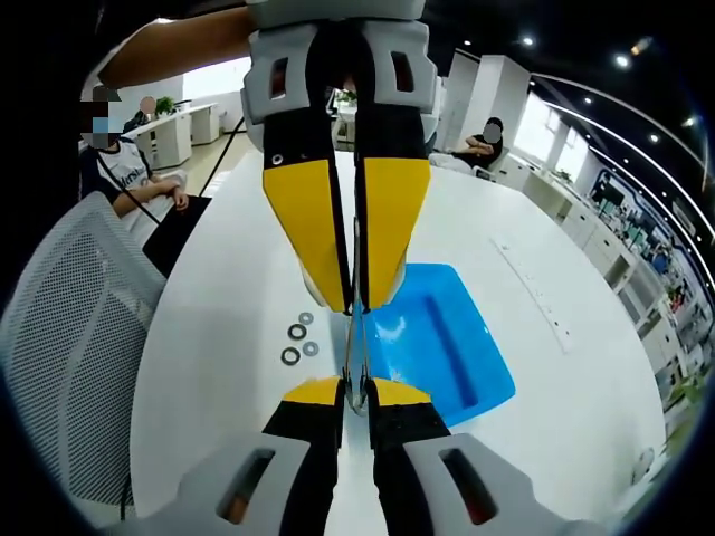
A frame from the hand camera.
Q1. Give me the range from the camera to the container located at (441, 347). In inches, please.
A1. 9.5 in

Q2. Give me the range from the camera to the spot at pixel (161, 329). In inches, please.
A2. 7.3 in

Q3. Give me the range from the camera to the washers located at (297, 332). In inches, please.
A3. 9.0 in

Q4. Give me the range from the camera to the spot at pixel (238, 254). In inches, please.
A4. 11.5 in

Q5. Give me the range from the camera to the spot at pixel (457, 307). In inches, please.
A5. 9.7 in

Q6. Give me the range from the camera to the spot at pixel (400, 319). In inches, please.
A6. 10.3 in

